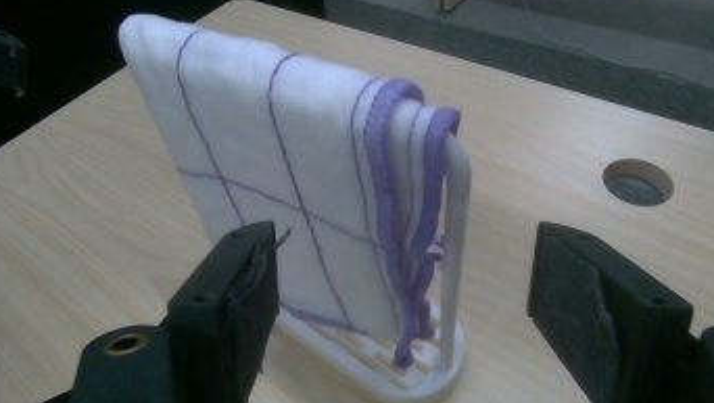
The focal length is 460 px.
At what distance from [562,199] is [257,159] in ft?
0.847

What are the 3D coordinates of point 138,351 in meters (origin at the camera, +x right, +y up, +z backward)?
(-0.030, -0.021, -0.062)

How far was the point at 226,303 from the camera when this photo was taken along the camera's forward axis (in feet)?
0.229

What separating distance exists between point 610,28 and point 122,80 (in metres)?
1.581

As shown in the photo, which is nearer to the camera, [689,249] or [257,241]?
[257,241]

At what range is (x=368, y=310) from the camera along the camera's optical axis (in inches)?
8.40

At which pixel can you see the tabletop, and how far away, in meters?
(637, 182), 0.357 meters

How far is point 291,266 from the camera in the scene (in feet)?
0.732

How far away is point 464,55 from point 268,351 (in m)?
1.452

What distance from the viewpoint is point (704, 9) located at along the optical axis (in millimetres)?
1552

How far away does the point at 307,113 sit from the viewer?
0.147 m

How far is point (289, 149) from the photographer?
164 millimetres

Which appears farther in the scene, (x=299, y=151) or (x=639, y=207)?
(x=639, y=207)

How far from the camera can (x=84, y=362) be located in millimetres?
60

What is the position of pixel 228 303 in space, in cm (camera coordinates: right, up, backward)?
(-2.0, -1.6, -7.0)

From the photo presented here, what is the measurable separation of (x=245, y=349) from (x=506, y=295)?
259mm

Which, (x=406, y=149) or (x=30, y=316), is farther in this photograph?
(x=30, y=316)

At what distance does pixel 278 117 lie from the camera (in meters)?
0.157
